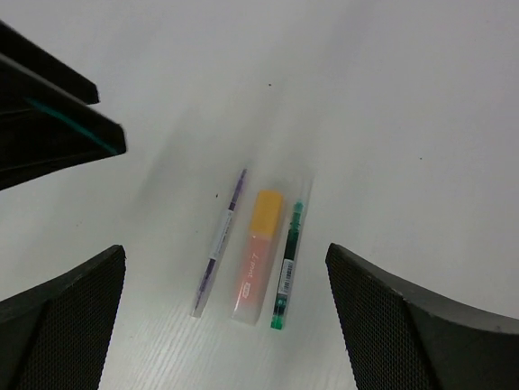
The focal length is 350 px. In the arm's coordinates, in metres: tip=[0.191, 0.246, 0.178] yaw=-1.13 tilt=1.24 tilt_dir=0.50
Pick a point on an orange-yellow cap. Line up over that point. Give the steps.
Orange-yellow cap: at (269, 199)
Going straight down, the gripper lands at: (262, 299)
Offset right in the picture ~ 0.011 m
Offset up in the picture ~ 0.085 m
Picture right, in the arm's axes = (cos(yaw), sin(yaw)) = (cos(-1.13), sin(-1.13)) = (0.427, -0.904)
Picture up, in the arm's axes = (-sin(yaw), cos(yaw)) = (0.904, 0.427)
Move = offset right * picture right + offset up * picture up = 0.011 * (0.427, -0.904) + 0.085 * (0.904, 0.427) = (0.082, 0.026) m
Goal = tip + move = (0.191, 0.246) + (0.082, 0.026) = (0.273, 0.272) m
Distance to move = sqrt(0.082**2 + 0.026**2) = 0.086 m
Lined up already (within 0.02 m)? 0.086 >= 0.02, so no
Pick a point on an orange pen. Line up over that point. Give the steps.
Orange pen: at (259, 251)
Going straight down, the gripper lands at: (262, 299)
Offset right in the picture ~ 0.001 m
Offset up in the picture ~ 0.039 m
Picture right, in the arm's axes = (cos(yaw), sin(yaw)) = (cos(-1.13), sin(-1.13)) = (0.427, -0.904)
Picture up, in the arm's axes = (-sin(yaw), cos(yaw)) = (0.904, 0.427)
Move = offset right * picture right + offset up * picture up = 0.001 * (0.427, -0.904) + 0.039 * (0.904, 0.427) = (0.036, 0.016) m
Goal = tip + move = (0.191, 0.246) + (0.036, 0.016) = (0.227, 0.262) m
Distance to move = sqrt(0.036**2 + 0.016**2) = 0.039 m
Lined up already (within 0.02 m)? 0.039 >= 0.02, so no
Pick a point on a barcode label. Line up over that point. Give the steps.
Barcode label: at (286, 280)
Going straight down, the gripper lands at: (262, 299)
Offset right in the picture ~ 0.021 m
Offset up in the picture ~ 0.014 m
Picture right, in the arm's axes = (cos(yaw), sin(yaw)) = (cos(-1.13), sin(-1.13)) = (0.427, -0.904)
Picture up, in the arm's axes = (-sin(yaw), cos(yaw)) = (0.904, 0.427)
Move = offset right * picture right + offset up * picture up = 0.021 * (0.427, -0.904) + 0.014 * (0.904, 0.427) = (0.022, -0.013) m
Goal = tip + move = (0.191, 0.246) + (0.022, -0.013) = (0.213, 0.233) m
Distance to move = sqrt(0.022**2 + (-0.013)**2) = 0.026 m
Lined up already (within 0.02 m)? 0.026 >= 0.02, so no
